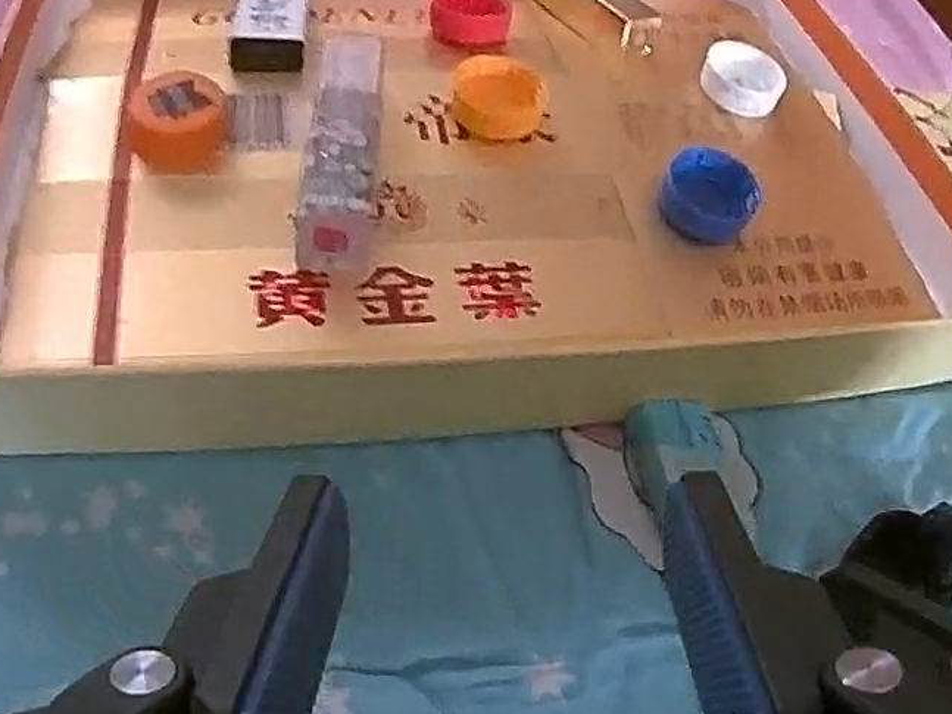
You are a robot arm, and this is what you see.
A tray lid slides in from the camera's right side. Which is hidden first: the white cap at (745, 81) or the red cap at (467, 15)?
the white cap

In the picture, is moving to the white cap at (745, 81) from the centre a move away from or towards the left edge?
away from

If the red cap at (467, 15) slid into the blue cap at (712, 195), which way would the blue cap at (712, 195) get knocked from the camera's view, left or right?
right

